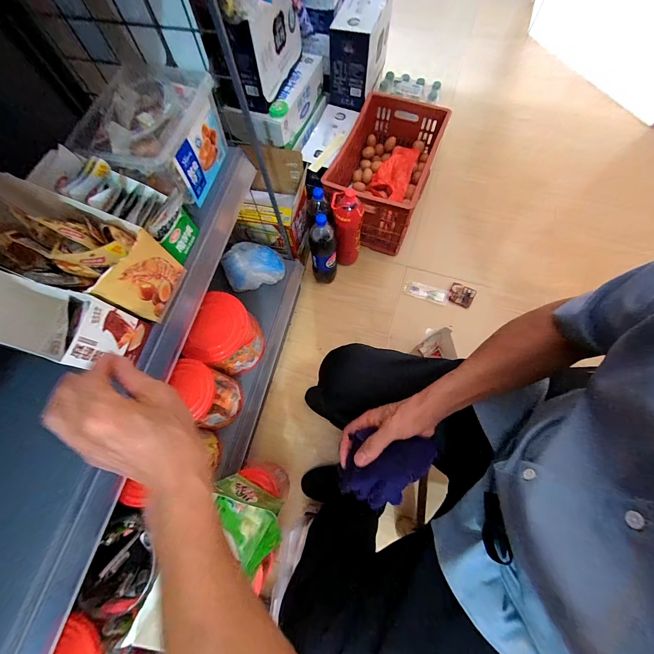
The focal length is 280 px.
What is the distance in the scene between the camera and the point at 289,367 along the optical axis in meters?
0.941

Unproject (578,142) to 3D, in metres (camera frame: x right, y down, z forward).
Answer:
(0.945, -0.692, 1.069)

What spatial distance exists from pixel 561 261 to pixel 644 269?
1.011 m

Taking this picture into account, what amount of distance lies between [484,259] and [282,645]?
1186mm

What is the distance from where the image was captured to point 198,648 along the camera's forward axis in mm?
157

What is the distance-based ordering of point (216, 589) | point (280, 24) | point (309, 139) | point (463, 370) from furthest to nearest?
1. point (309, 139)
2. point (280, 24)
3. point (463, 370)
4. point (216, 589)

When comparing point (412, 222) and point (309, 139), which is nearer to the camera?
point (309, 139)

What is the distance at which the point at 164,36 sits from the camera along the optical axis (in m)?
0.414

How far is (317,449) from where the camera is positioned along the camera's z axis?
834mm

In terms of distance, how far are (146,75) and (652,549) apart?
2.665 feet

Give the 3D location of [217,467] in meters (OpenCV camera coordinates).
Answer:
(-0.257, 0.331, 0.670)

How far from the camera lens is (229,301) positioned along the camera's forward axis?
2.166 ft

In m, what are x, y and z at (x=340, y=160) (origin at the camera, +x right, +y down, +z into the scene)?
(0.048, -0.571, 0.976)

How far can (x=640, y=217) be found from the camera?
3.468 ft

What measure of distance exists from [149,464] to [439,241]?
1.140 metres

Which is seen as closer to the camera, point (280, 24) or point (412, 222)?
point (280, 24)

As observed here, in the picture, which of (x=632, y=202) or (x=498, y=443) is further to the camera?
(x=632, y=202)

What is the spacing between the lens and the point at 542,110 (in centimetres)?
114.2

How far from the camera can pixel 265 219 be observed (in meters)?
0.820

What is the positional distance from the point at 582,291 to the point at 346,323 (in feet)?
2.825

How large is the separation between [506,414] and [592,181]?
3.901 ft

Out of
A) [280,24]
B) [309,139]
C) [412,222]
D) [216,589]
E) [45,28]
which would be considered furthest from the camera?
[412,222]

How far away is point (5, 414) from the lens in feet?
1.952
